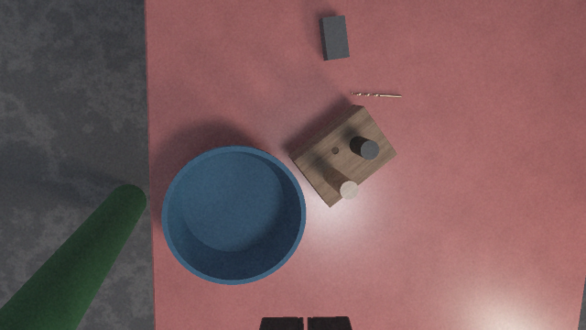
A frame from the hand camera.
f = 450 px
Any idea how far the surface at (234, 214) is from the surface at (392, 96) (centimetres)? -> 19.9 centimeters
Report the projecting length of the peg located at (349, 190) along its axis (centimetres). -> 6.2 centimeters
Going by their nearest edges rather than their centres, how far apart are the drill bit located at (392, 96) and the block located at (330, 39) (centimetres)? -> 3.4 centimeters
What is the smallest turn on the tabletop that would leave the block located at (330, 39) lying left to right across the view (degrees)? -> 82°
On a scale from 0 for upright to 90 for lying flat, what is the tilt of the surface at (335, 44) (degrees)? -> 90°
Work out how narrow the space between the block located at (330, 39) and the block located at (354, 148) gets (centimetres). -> 4.7 centimeters
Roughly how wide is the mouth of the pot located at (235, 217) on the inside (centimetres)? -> 11.9 centimeters
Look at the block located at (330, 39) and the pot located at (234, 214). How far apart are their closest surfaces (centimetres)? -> 10.5 centimeters
